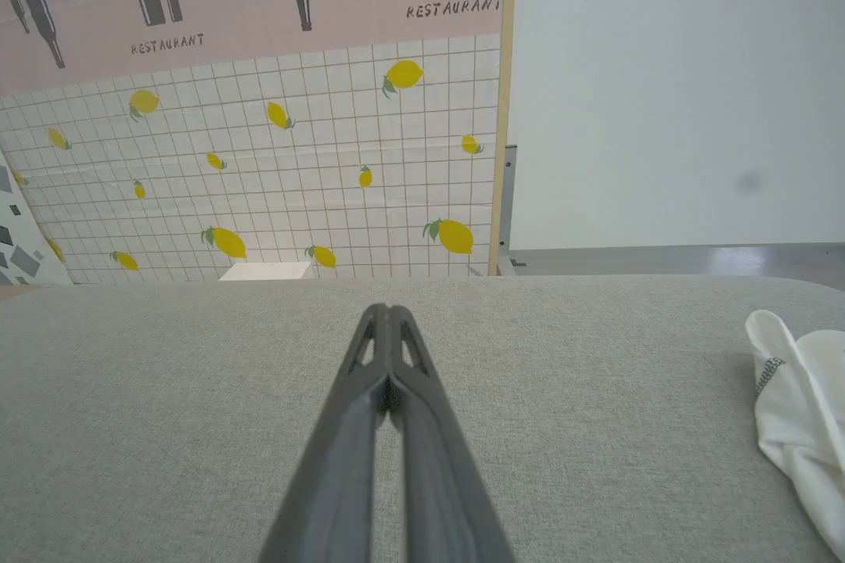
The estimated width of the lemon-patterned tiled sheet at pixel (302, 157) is 47.3 centimeters.
